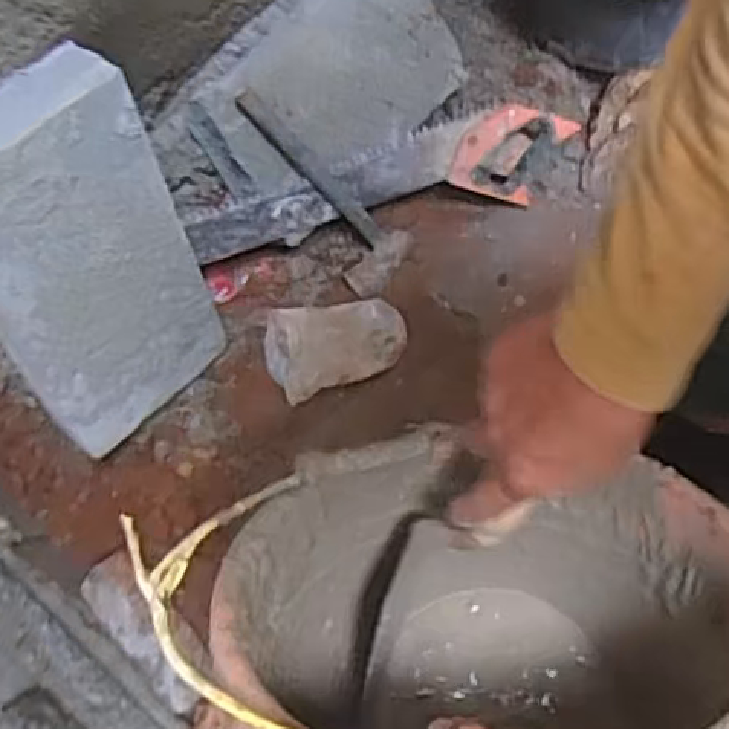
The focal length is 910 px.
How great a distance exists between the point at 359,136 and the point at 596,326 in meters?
0.687

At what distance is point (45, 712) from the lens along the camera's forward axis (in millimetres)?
739

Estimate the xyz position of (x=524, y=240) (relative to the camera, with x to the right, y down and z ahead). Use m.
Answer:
(0.198, -0.154, 1.132)

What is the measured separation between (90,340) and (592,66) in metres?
0.681

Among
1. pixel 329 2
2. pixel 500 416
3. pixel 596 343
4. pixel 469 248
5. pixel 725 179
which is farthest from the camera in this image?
pixel 469 248

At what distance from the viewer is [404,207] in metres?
1.086

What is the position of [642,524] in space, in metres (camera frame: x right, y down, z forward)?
(0.165, 0.095, 0.551)

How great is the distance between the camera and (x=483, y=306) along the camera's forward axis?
1092 millimetres

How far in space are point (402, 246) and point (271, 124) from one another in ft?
0.678

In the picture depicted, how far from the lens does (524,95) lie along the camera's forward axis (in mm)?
1163

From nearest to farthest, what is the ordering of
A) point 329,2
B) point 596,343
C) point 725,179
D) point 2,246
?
point 725,179
point 596,343
point 2,246
point 329,2

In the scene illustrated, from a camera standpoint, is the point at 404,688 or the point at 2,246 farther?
the point at 2,246

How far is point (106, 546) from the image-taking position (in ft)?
3.320

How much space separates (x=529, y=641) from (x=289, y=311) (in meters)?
0.509

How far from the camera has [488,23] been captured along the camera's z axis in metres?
1.134

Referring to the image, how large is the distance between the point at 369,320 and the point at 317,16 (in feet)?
1.113

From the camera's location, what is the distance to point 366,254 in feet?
3.504

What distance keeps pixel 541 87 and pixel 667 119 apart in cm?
84.5

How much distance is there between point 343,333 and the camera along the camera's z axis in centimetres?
102.8

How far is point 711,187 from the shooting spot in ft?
1.166

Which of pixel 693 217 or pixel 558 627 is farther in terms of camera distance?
pixel 558 627

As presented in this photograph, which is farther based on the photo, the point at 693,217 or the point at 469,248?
the point at 469,248

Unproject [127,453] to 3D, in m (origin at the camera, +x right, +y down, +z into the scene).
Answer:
(-0.263, 0.098, 1.003)
